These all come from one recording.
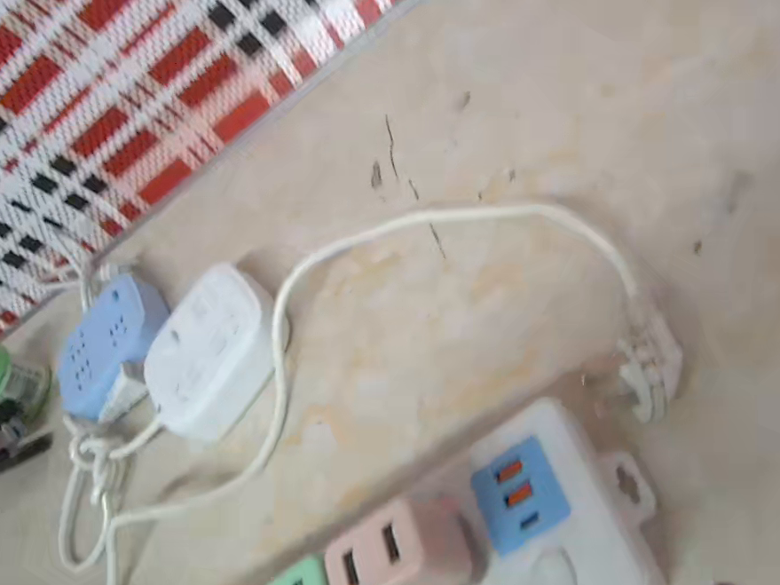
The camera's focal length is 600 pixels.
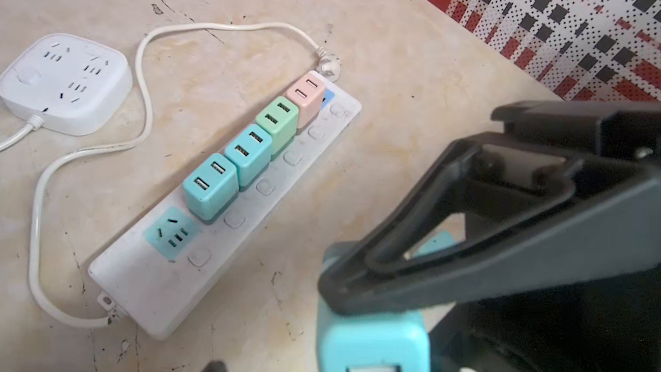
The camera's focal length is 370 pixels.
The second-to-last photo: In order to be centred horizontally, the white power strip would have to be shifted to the left.
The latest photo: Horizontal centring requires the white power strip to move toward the right.
